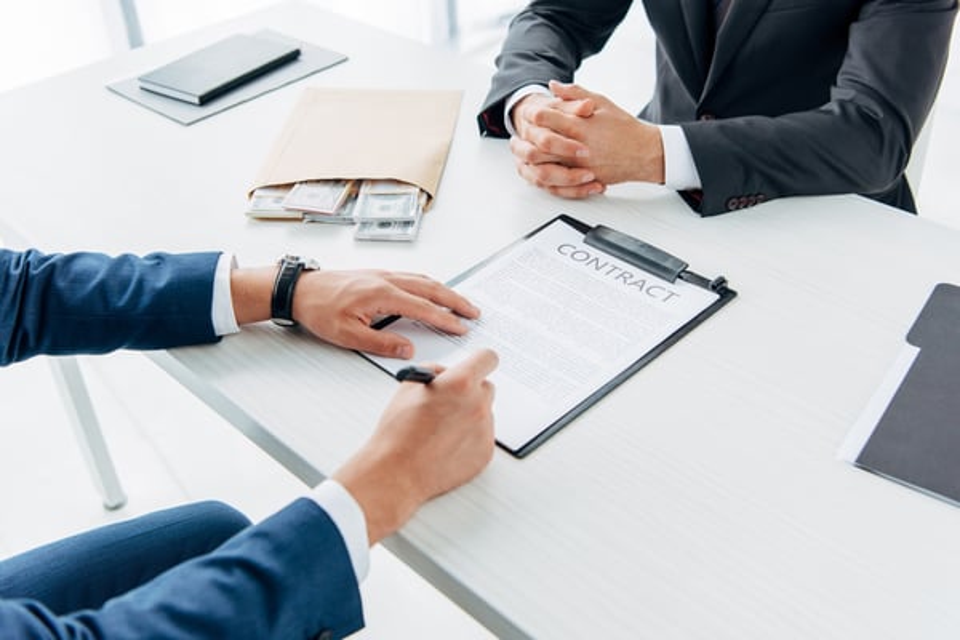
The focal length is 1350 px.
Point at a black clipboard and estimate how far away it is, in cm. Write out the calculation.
Position in the image: (631, 256)
Edges: (388, 372), (685, 266)
Apparent size = √((685 − 388)² + (372 − 266)²) = 315 px
Actual size ≈ 30.9 cm
Depth = focal length × actual size ÷ apparent size = 1350 × 30.9 ÷ 315 = 132.4 cm
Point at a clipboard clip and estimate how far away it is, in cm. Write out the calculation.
Position in the image: (647, 256)
Edges: (588, 232), (722, 288)
Apparent size = √((722 − 588)² + (288 − 232)²) = 145 px
Actual size ≈ 14.3 cm
Depth = focal length × actual size ÷ apparent size = 1350 × 14.3 ÷ 145 = 133.1 cm
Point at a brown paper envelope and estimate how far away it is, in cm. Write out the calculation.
Position in the image: (365, 136)
Edges: (271, 151), (455, 124)
Apparent size = √((455 − 271)² + (151 − 124)²) = 186 px
Actual size ≈ 20.8 cm
Depth = focal length × actual size ÷ apparent size = 1350 × 20.8 ÷ 186 = 151.0 cm
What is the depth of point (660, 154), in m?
1.401
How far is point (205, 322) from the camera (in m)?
1.258
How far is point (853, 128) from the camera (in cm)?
140.6
